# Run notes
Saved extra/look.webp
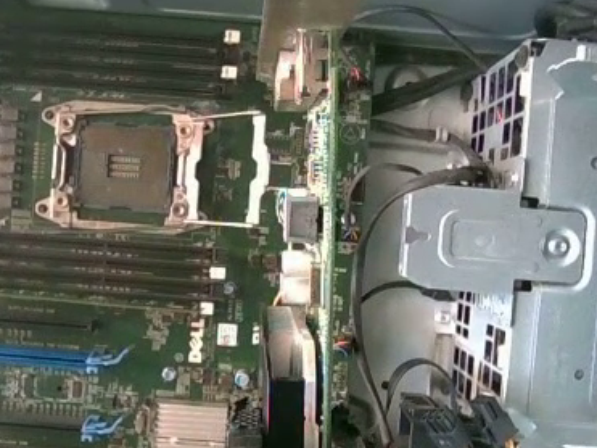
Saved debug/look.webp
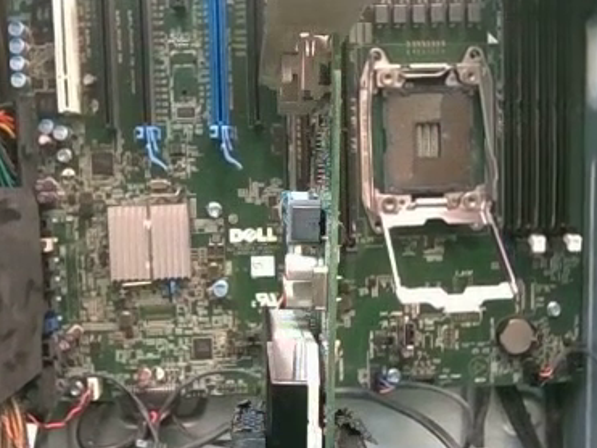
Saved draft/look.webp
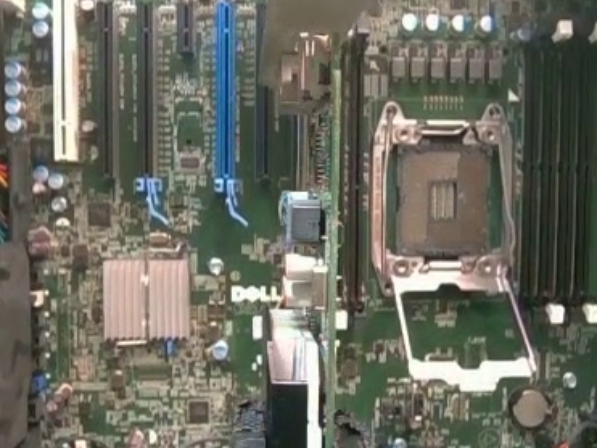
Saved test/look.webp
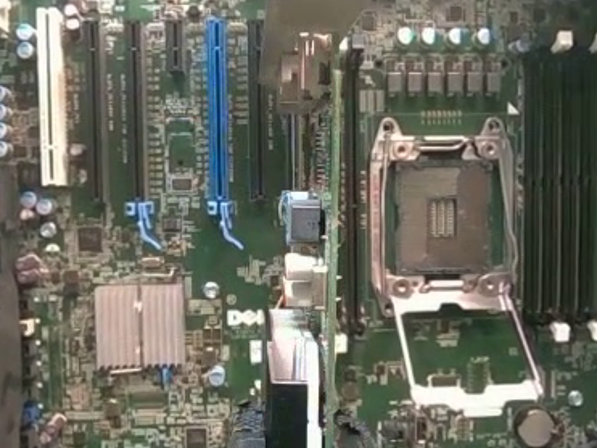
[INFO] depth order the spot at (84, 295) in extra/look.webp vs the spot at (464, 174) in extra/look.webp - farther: the spot at (84, 295) in extra/look.webp
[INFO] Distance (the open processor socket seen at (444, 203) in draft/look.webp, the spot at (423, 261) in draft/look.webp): 0.033 m
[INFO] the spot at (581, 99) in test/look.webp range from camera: 0.340 m
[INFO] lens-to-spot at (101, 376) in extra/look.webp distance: 0.372 m
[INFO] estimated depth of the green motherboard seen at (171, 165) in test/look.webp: 0.322 m
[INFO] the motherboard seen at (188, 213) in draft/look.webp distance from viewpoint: 0.333 m
